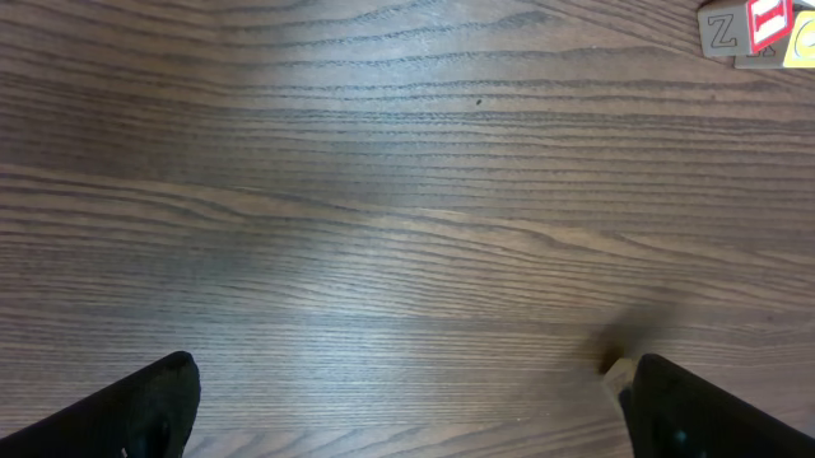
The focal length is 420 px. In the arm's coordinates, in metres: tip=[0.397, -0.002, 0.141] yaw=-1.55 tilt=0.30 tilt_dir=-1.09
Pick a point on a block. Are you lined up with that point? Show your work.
Block: at (743, 24)
Where the gripper would land: (337, 207)
Error right in the picture ≈ 0.225 m
Error up in the picture ≈ 0.099 m
Picture right, in the arm's axes = (cos(yaw), sin(yaw)) = (cos(-1.55), sin(-1.55)) = (0.021, -1.000)
Picture up, in the arm's axes = (-sin(yaw), cos(yaw)) = (1.000, 0.021)
Move = error right · picture right + error up · picture up = 0.225 · (0.021, -1.000) + 0.099 · (1.000, 0.021) = (0.104, -0.223) m
Goal = tip + move = (0.397, -0.002) + (0.104, -0.223) = (0.501, -0.225) m
Length of the move = √(0.104² + (-0.223)²) = 0.246 m
Lined up (within 0.02 m)? 0.246 ≥ 0.02, so no
